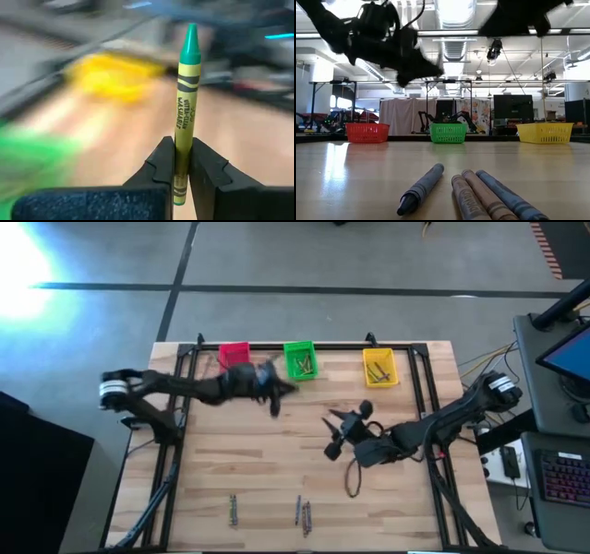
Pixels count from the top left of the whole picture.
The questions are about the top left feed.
Which one's further back, the spot at (3, 122) or the yellow-green crayon at (185, 97)? Answer in JSON.
Answer: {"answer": "spot at (3, 122)"}
Estimate depth: the spot at (155, 145). (Unit: cm) Answer in JSON.
Answer: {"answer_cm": 34.7}
Of the two, the spot at (97, 85) and the spot at (64, 154), which one is farther back? Answer in JSON.
Answer: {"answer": "spot at (97, 85)"}
Does the spot at (175, 174) lie farther from the camera than the spot at (103, 165)? Answer in JSON.
Answer: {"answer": false}
Work out how far the spot at (8, 101) is from the spot at (97, 85). (Unit: cm) Answer in JSON.
Answer: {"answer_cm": 15.2}
